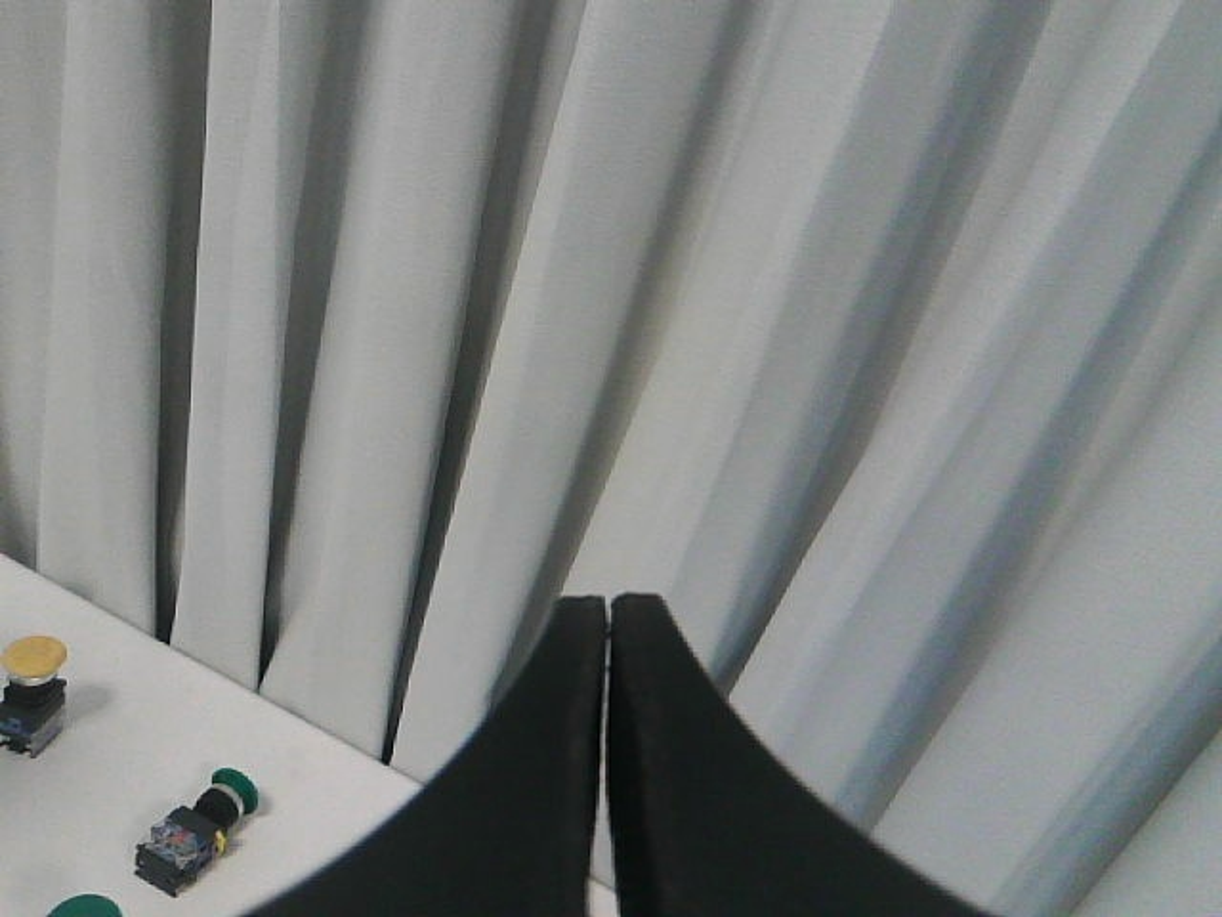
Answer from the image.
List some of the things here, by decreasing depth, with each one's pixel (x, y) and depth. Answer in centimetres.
1. small bottle with green cap: [178, 849]; 60.2 cm
2. white curtain: [879, 342]; 52.6 cm

